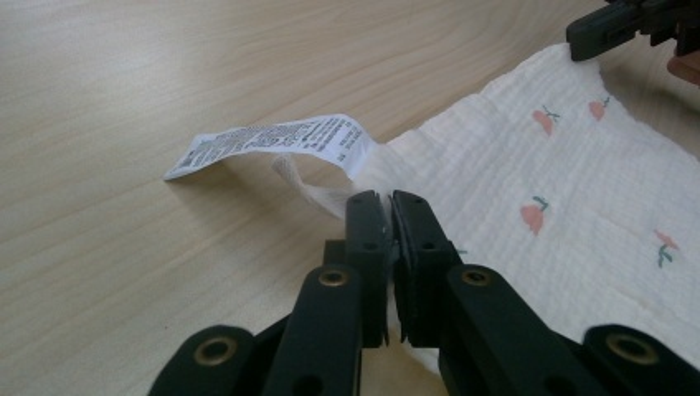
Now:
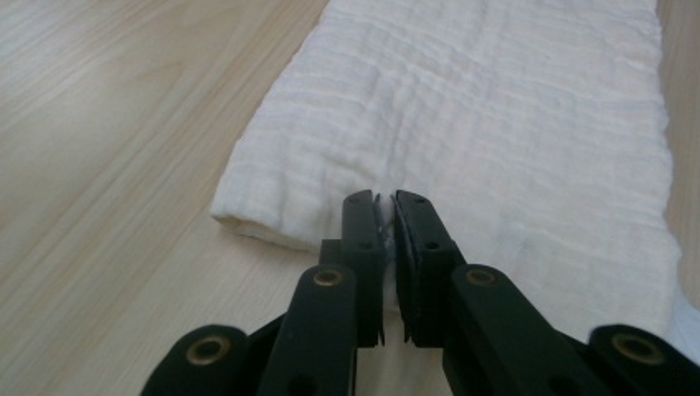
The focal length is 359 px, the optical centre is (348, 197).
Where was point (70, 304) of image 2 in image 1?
out of view
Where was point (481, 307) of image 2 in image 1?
on the gripper
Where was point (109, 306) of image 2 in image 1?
out of view
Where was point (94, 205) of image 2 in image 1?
hidden
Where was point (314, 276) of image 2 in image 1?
on the gripper
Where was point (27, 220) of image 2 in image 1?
hidden
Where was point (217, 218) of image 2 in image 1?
hidden
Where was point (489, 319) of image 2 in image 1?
on the gripper
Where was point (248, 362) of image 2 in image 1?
on the gripper
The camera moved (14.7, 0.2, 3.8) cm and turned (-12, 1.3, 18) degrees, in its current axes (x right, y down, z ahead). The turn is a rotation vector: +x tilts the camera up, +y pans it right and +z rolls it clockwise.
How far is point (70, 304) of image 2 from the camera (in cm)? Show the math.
Same point in image 1: out of view, so can't triangulate
Depth ~ 9.9 cm
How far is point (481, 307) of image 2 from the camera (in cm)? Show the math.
Same point in image 1: it moves with the camera, so can't triangulate
Depth ~ 6.0 cm
